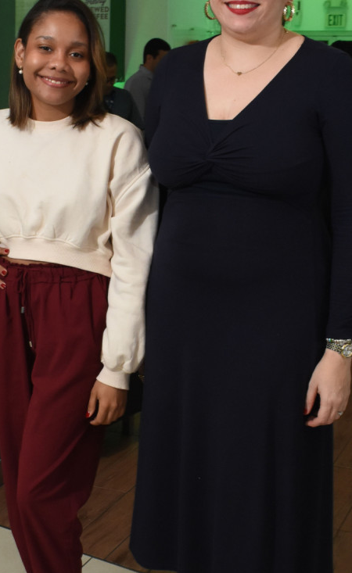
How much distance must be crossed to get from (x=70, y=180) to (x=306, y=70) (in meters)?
0.53

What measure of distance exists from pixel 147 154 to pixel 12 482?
0.81 m

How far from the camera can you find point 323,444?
6.09ft

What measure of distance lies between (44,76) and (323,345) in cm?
78

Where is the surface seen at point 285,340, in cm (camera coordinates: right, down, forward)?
(21, 10, 174)

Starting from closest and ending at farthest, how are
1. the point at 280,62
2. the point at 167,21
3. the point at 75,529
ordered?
the point at 280,62 → the point at 75,529 → the point at 167,21

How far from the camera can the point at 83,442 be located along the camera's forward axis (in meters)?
2.07

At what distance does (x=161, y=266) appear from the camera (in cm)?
184

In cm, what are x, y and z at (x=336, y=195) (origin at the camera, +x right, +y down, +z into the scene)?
(29, -17, 172)

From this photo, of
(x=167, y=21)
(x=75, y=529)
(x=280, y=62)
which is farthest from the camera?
(x=167, y=21)

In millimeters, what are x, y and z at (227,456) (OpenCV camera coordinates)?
(100, 331, 1801)

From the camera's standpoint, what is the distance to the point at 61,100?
1950mm

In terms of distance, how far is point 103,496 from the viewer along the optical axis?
324 cm

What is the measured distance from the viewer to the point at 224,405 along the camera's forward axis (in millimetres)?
1791

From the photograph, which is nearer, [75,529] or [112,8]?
[75,529]

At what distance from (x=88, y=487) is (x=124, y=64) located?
7257 mm

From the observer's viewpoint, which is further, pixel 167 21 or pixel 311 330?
pixel 167 21

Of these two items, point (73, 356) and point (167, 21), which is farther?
point (167, 21)

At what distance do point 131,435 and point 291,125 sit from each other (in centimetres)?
242

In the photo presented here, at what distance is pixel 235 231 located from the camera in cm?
173

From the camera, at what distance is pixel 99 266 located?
6.57ft

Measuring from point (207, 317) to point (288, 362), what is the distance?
0.17 m

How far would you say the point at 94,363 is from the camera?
2003mm
